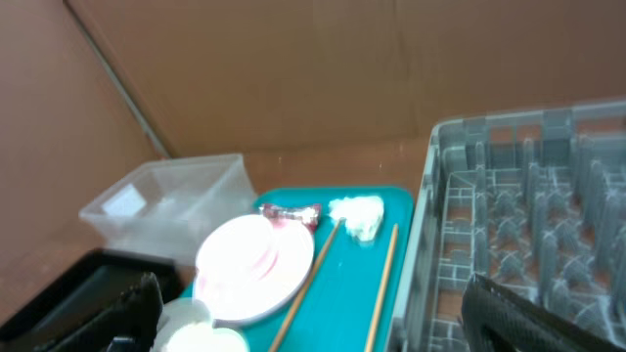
**Question:** depth from camera for point x=215, y=72
(in centimetres) Answer in JSON.
**Answer:** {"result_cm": 77.1}

**Question:** Which is closer to the camera if you compare point x=289, y=67 and point x=169, y=231? Answer in JSON.
**Answer:** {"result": "point x=169, y=231"}

**Question:** Guess how far point x=17, y=187 is from the lens. (in centimetres) Answer in JSON.
**Answer:** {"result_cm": 80.1}

